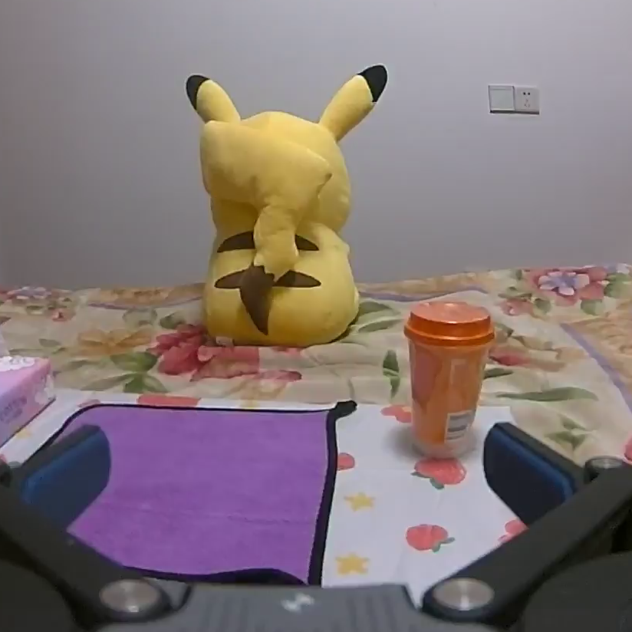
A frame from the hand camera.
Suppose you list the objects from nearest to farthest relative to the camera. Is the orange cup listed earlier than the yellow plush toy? yes
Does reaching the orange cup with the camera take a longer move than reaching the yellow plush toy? no
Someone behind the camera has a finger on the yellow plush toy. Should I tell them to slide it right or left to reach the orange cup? right
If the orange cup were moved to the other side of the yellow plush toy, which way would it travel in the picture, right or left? left
